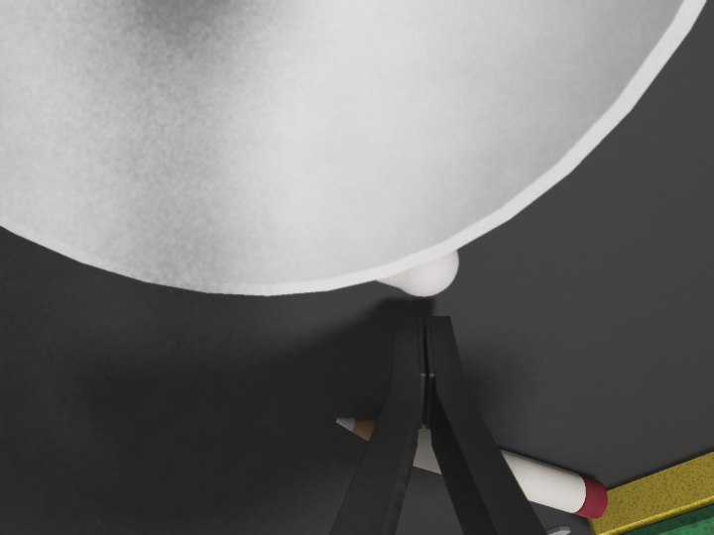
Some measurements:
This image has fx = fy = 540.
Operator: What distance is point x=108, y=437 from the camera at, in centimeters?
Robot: 23.2 cm
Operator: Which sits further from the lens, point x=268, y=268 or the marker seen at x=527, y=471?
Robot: the marker seen at x=527, y=471
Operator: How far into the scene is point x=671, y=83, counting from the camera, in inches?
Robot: 5.0 in
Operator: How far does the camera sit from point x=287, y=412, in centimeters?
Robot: 21.5 cm
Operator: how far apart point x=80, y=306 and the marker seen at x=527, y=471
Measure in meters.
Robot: 0.179 m
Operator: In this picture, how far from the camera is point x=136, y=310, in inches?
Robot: 7.2 in
